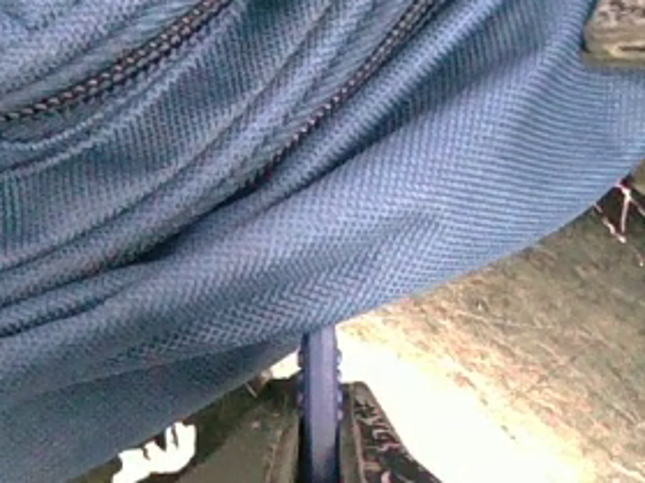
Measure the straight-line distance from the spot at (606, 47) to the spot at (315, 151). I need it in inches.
1.8 inches.
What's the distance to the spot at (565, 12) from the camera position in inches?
5.3 inches.
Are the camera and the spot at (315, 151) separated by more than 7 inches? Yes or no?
No.
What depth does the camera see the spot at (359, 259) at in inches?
5.5 inches.
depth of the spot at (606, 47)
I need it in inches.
5.2 inches.
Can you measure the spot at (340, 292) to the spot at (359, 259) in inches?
0.2 inches.
